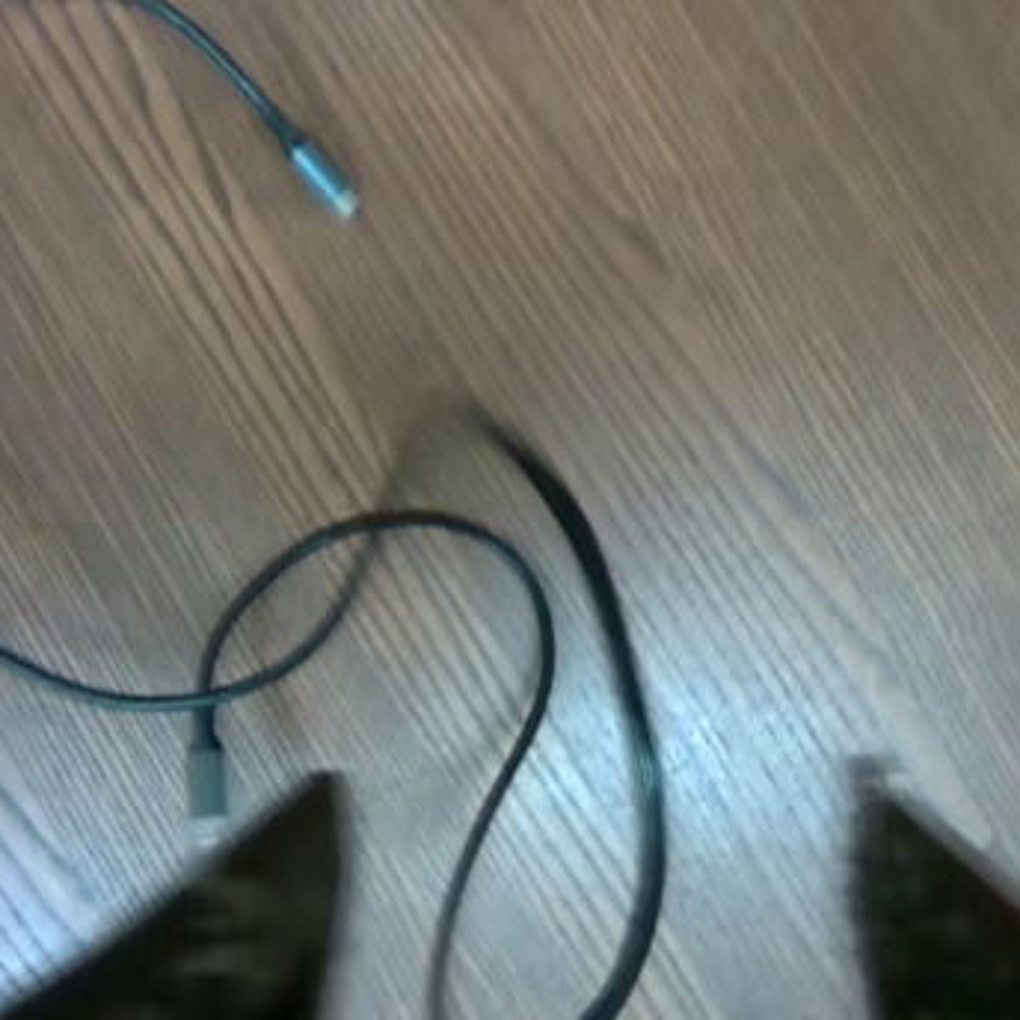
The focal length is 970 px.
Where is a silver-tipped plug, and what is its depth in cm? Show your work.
Position in the image: (324, 176)
Endpoints: (292, 148), (355, 211)
Apparent size = √((355 - 292)² + (211 - 148)²) = 89 px
Real size ≈ 3.0 cm
Distance from the camera = focal length · real size / apparent size = 970 · 3.0 / 89 = 32.7 cm
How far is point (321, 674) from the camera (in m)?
0.339
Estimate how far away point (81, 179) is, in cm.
33.4
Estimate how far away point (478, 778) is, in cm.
34.5
